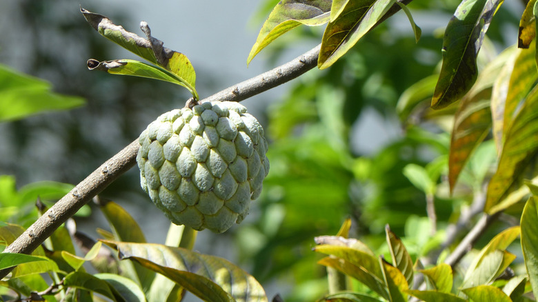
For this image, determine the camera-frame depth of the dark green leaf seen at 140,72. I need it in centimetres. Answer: 43.4
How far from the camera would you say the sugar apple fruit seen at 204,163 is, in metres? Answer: 0.446
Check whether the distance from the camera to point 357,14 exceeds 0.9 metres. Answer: no
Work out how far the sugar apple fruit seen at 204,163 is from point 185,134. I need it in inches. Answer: 0.8
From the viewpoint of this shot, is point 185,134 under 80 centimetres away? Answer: yes
